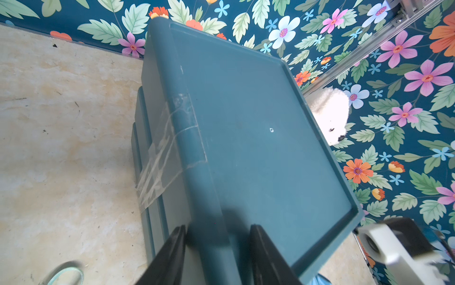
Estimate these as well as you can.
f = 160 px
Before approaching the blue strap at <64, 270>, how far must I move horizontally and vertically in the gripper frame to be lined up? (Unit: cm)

19.5 centimetres to the left / 13.4 centimetres down

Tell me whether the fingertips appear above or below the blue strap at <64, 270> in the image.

Above

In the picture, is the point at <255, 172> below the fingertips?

No

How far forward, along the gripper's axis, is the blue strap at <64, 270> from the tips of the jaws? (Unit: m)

Approx. 0.048 metres

